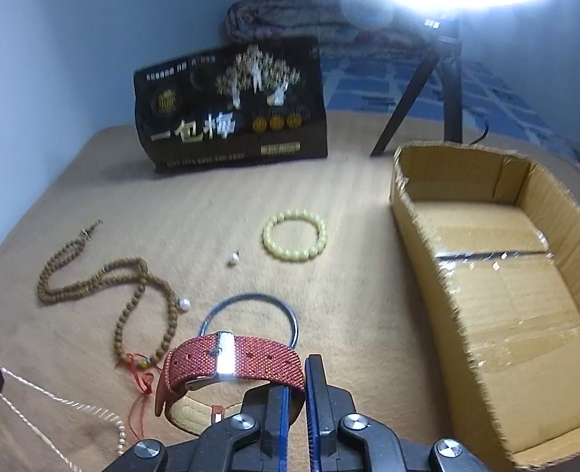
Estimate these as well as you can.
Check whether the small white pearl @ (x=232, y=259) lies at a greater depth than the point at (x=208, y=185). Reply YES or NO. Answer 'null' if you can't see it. NO
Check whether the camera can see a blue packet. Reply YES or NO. NO
